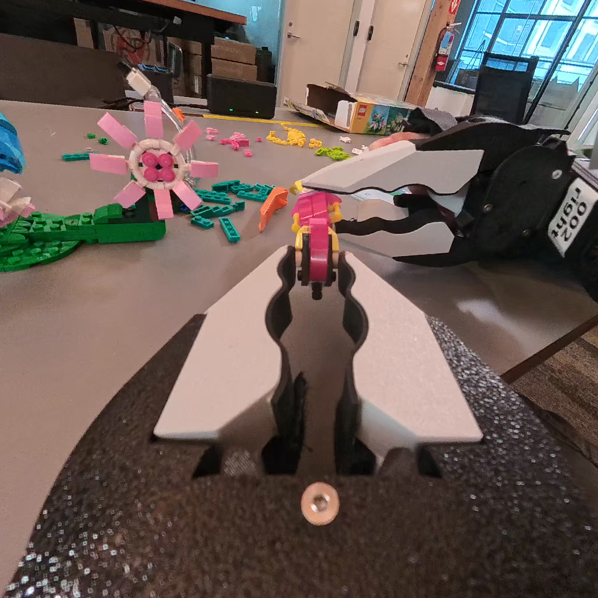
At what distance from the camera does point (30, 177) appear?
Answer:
about 265mm
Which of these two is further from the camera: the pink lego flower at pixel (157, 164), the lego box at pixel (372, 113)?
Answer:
the lego box
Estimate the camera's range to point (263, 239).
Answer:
about 245mm
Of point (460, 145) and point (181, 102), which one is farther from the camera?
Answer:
point (181, 102)
